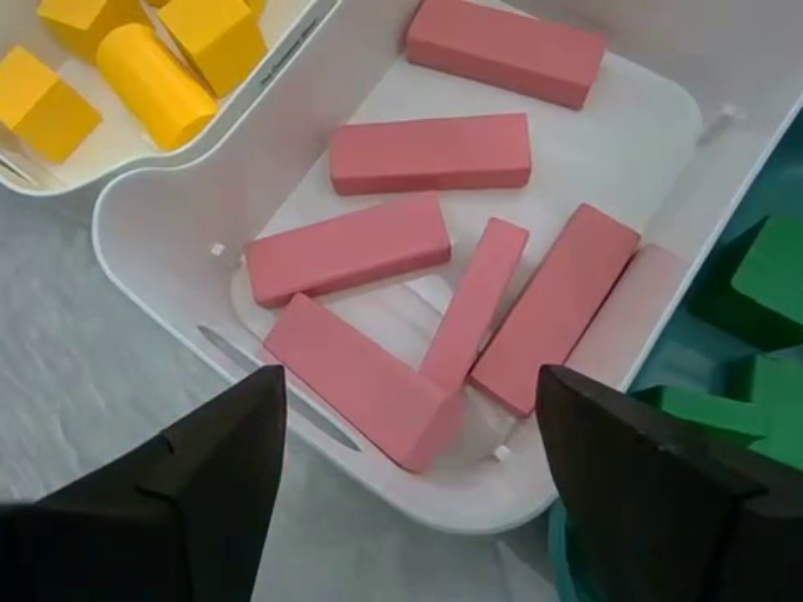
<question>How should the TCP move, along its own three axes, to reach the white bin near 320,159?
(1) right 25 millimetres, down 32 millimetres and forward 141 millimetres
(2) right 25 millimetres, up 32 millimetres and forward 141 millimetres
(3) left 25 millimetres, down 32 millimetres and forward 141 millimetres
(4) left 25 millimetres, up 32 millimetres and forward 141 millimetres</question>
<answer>(4)</answer>
